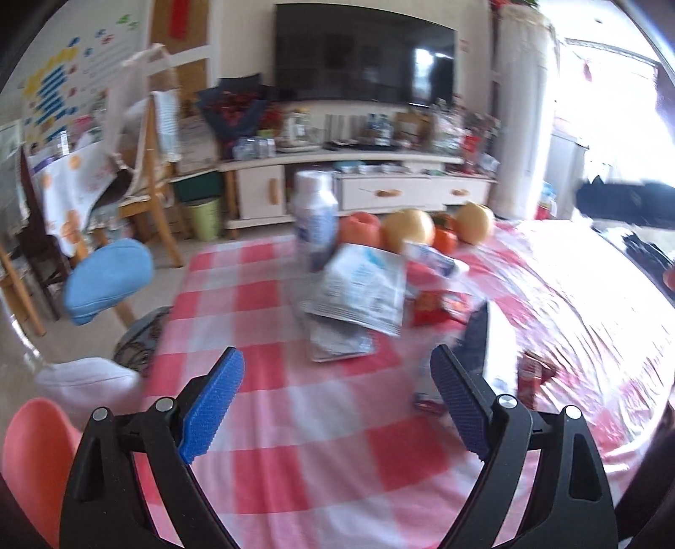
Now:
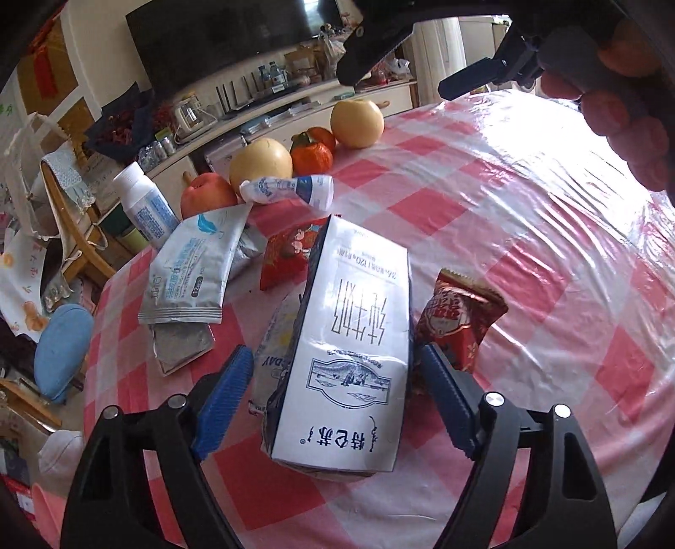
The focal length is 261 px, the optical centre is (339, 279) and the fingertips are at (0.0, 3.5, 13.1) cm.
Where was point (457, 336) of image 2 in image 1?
[532, 381]
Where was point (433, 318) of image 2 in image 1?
[521, 370]
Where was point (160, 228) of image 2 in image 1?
[320, 237]
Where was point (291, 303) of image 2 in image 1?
[446, 342]
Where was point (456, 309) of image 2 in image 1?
[534, 367]
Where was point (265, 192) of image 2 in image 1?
[422, 256]
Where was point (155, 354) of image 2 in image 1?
[314, 340]
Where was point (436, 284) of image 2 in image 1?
[524, 355]
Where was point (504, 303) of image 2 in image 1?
[556, 372]
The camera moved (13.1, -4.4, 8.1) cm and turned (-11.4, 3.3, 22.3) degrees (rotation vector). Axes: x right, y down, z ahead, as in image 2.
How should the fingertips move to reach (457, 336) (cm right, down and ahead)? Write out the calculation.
In image 1: (532, 381)
Lens distortion: too large to triangulate
Depth: about 11.9 cm
Right of the camera: about 6.0 cm
Down from the camera: about 2.9 cm
From the fingertips = (right, down, depth) - fingertips = (6.0, 2.9, 11.9) - (0.0, 3.5, 13.1) = (6.0, -0.6, -1.2) cm
If I closed now, would that point be between the fingertips? no
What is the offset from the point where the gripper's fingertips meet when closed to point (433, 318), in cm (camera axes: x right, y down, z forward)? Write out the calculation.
In image 1: (521, 370)
Lens distortion: too large to triangulate
Depth: about 13.4 cm
Right of the camera: about 5.1 cm
Down from the camera: about 2.1 cm
From the fingertips = (right, down, depth) - fingertips = (5.1, 2.1, 13.4) - (0.0, 3.5, 13.1) = (5.1, -1.4, 0.3) cm
If I closed now, would that point be between the fingertips? no
